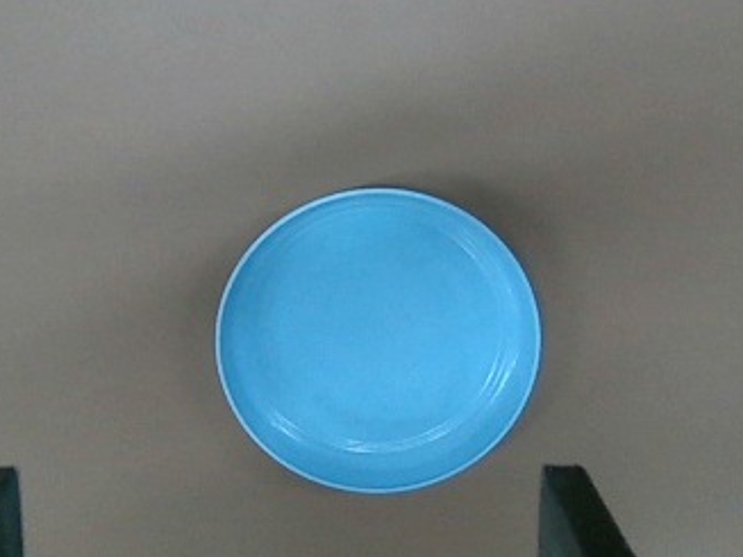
With a tolerance of 5 centimetres, is the gripper pointed at the blue plate at (378, 339)? Yes or no? No
The blue plate at (378, 339): how far in front of the fingers, along the direction the hand points (cm)? Round it. Digits only. 38
